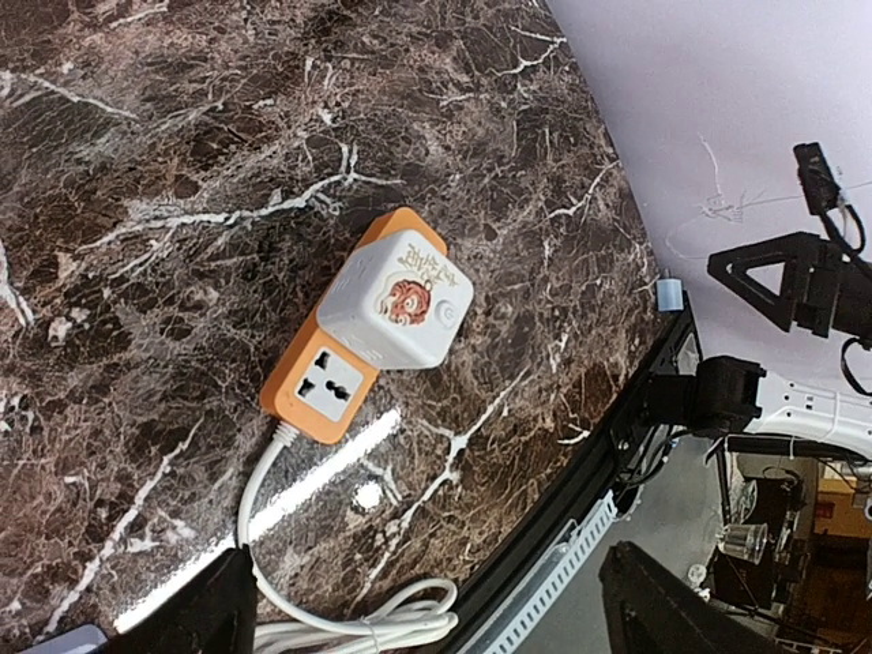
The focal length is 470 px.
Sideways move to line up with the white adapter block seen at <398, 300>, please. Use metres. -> Just about 0.016m left.
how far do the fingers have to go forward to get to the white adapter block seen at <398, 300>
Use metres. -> 0.148m more.
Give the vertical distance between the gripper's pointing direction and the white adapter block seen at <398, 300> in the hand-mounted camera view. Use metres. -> It's 0.008m up.
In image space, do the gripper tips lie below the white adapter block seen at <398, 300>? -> Yes.
